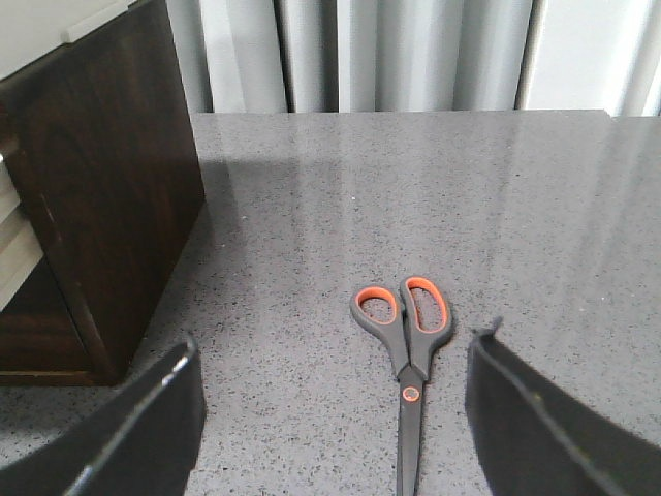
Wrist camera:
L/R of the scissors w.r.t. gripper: right
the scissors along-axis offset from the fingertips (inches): 8.2
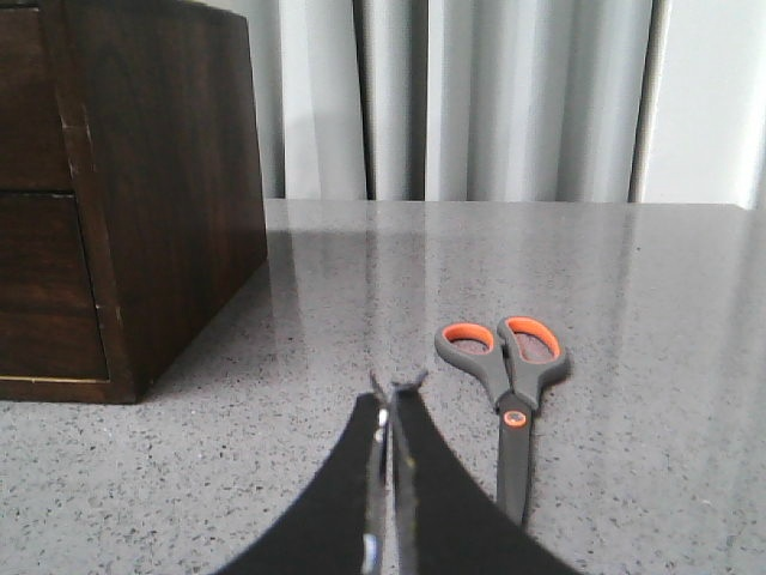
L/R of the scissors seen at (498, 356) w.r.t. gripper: right
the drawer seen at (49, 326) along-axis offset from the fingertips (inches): 6.9
